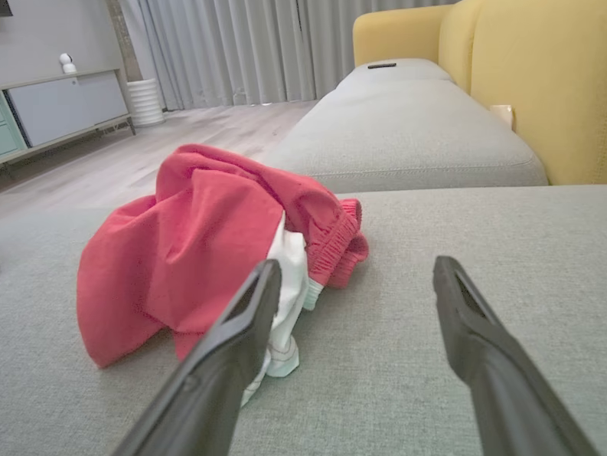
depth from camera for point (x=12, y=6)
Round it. About 103 inches
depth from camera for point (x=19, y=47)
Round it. About 105 inches
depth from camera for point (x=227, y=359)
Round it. About 3 inches
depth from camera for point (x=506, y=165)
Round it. About 25 inches
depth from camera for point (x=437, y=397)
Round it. About 7 inches
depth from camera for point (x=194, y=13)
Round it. About 146 inches
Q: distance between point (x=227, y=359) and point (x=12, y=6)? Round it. About 136 inches
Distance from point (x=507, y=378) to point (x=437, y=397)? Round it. About 6 inches
